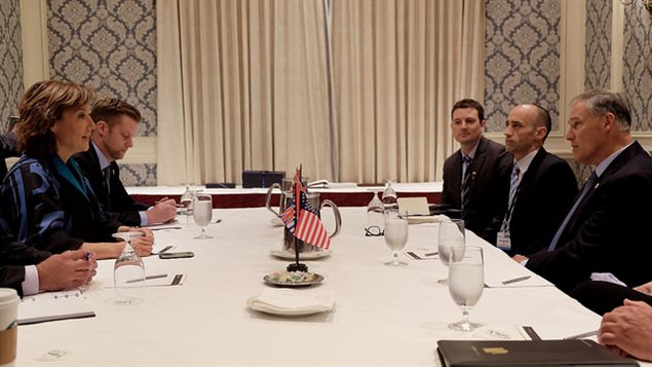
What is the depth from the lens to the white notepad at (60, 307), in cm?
160.5
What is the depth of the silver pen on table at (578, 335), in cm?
137.5
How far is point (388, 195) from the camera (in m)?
3.963
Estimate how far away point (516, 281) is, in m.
1.918
